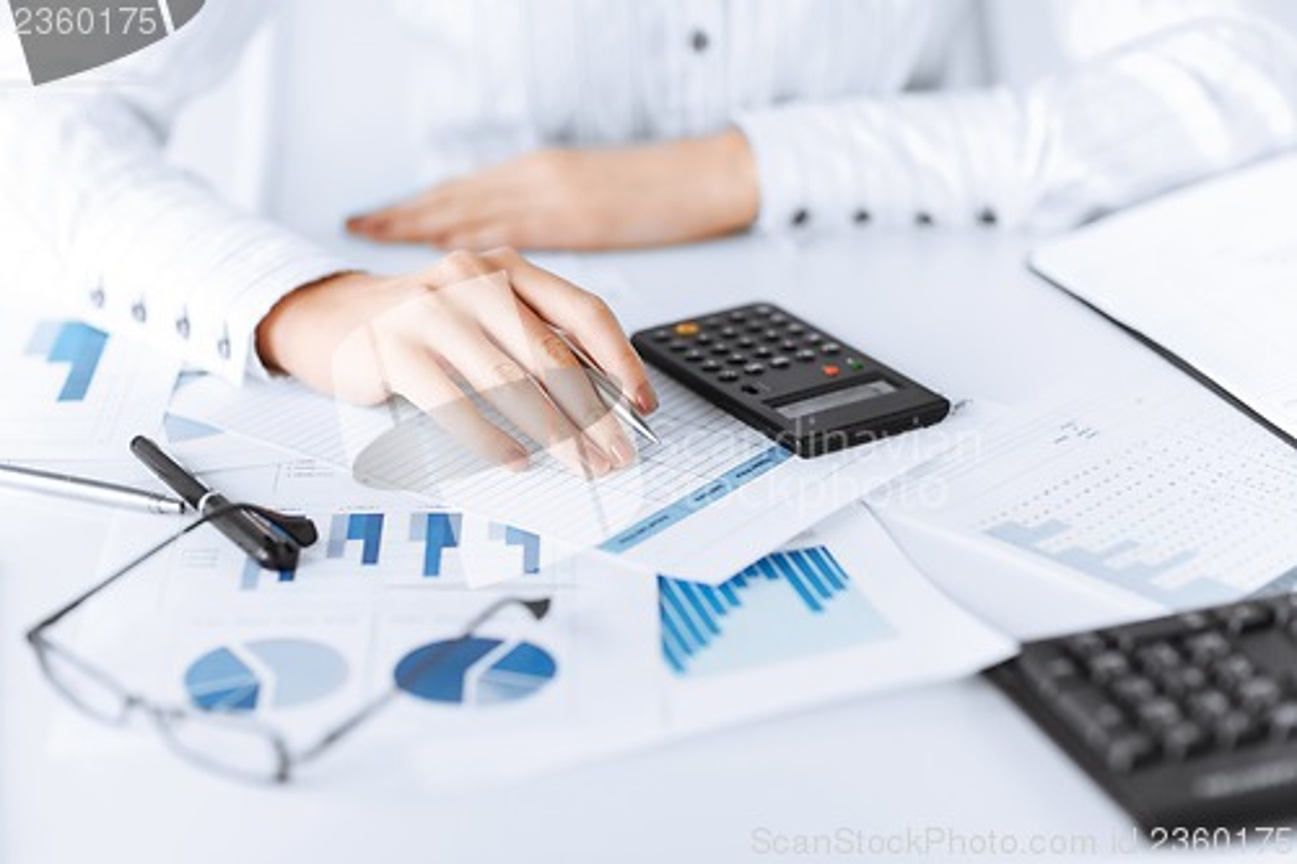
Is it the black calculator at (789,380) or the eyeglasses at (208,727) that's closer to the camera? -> The eyeglasses
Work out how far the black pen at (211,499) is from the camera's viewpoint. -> 0.785 meters
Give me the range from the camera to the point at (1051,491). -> 0.804 meters
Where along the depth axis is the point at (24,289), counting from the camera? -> 0.985 meters
